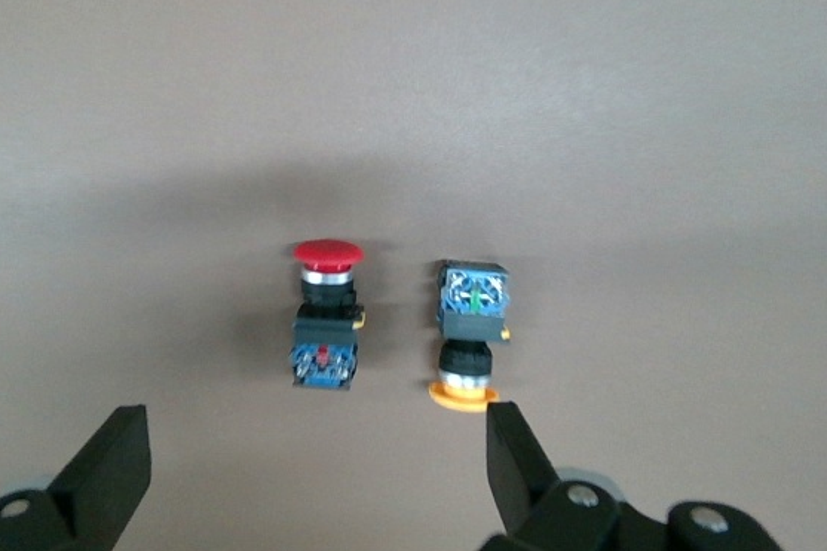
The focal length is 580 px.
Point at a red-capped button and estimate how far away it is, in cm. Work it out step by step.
Position in the image: (324, 254)
Edge pixels: (294, 256), (363, 256)
Size in pixels = 363 - 294 = 69 px
True size: about 3.7 cm
Distance = focal length * true size / size in pixels = 580 * 3.7 / 69 = 31.1 cm
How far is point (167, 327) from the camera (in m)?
0.345
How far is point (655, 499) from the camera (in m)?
0.340
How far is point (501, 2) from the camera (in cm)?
31.4
